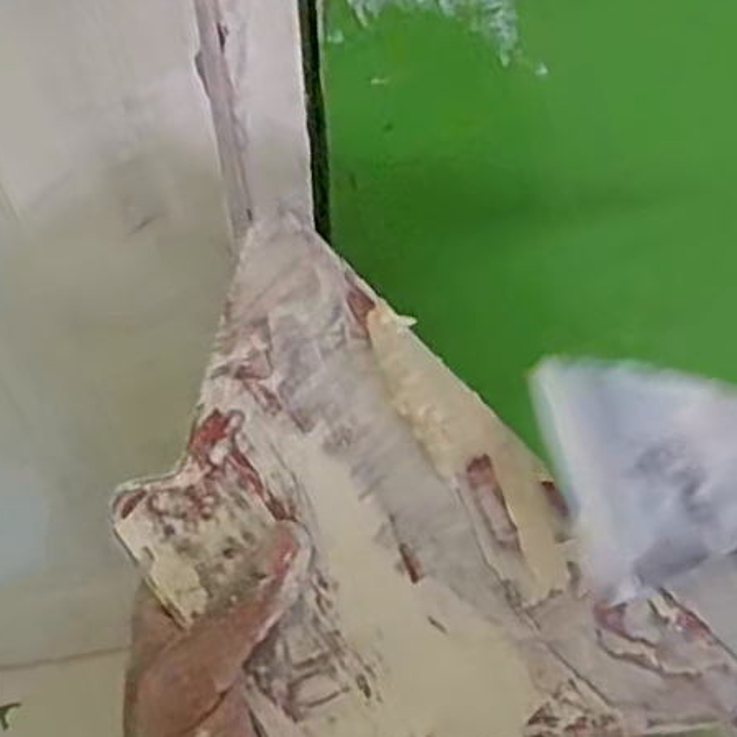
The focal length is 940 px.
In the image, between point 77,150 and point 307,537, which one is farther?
point 77,150

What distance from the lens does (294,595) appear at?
0.315 m

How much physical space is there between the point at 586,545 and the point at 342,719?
10.0cm

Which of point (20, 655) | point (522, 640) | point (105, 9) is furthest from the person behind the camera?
point (20, 655)

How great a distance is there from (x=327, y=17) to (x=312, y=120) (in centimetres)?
5.7

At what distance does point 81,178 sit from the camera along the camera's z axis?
428mm

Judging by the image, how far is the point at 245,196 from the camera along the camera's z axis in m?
0.464

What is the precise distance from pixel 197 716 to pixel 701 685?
0.493 feet

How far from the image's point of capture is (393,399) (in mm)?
320

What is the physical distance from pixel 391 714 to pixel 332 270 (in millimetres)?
154

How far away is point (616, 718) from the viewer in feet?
0.908

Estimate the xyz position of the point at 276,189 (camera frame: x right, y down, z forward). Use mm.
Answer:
(-46, -87, 465)

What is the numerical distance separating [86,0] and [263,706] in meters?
0.269

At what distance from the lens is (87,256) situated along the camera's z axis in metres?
0.473

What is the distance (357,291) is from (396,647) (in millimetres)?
123

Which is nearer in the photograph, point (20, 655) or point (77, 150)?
point (77, 150)

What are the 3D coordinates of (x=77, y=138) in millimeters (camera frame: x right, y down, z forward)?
(-129, -101, 410)

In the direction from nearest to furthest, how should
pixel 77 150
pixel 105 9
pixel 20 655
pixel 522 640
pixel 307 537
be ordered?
pixel 522 640 → pixel 307 537 → pixel 105 9 → pixel 77 150 → pixel 20 655

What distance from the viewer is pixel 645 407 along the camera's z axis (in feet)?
0.985

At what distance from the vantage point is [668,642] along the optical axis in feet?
0.908

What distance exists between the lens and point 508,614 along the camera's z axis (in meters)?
0.295

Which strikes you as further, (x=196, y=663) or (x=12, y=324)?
(x=12, y=324)

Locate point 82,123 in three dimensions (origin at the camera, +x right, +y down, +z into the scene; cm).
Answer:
(-12.5, -10.6, 40.4)
